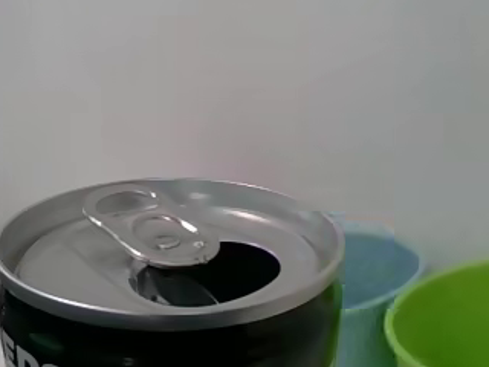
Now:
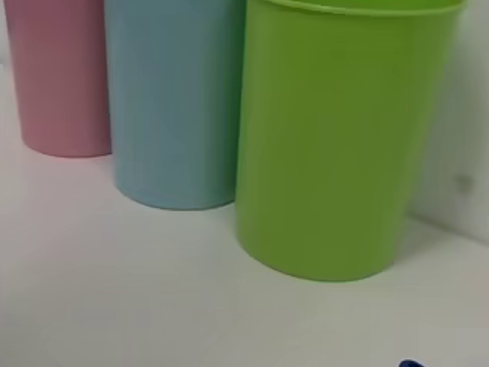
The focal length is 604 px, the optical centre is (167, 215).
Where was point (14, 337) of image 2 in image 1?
out of view
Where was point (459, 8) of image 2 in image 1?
out of view
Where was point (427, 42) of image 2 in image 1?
out of view
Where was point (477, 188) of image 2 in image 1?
out of view
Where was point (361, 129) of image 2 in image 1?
out of view
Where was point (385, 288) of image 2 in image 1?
out of view
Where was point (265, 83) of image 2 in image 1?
out of view
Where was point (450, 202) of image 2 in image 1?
out of view
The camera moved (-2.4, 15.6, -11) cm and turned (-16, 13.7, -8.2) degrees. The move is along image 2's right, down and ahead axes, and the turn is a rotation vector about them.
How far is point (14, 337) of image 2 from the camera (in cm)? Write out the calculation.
Same point in image 1: out of view, so can't triangulate
Depth by eye: about 43.9 cm
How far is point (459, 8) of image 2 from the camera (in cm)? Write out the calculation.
Same point in image 1: out of view, so can't triangulate
Depth by eye: about 40.8 cm
